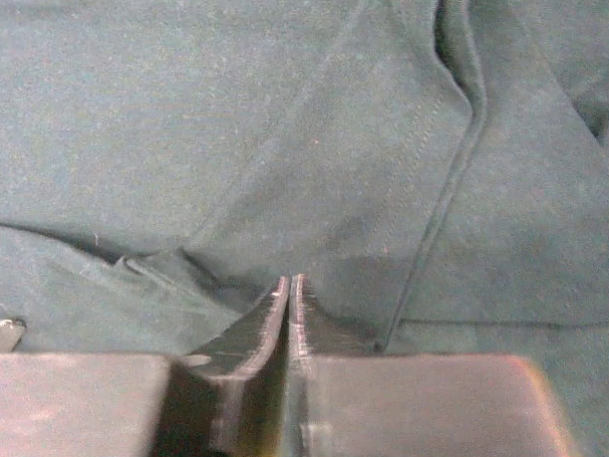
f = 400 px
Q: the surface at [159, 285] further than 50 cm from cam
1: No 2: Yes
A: 1
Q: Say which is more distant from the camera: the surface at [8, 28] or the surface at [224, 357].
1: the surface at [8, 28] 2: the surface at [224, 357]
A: 1
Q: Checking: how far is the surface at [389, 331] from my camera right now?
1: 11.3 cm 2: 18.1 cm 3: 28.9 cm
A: 2
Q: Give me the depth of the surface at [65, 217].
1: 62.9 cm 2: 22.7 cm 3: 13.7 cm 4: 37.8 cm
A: 2
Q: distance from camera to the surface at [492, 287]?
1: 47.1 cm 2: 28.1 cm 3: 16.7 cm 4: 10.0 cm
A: 3
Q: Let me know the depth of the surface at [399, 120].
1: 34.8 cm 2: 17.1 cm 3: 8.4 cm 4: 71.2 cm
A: 2
